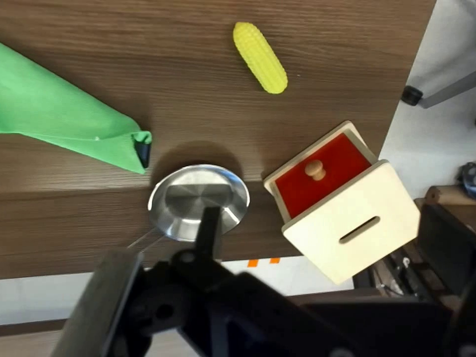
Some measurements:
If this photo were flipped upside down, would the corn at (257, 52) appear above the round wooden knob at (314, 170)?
no
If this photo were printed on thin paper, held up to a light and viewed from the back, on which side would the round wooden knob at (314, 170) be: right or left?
left
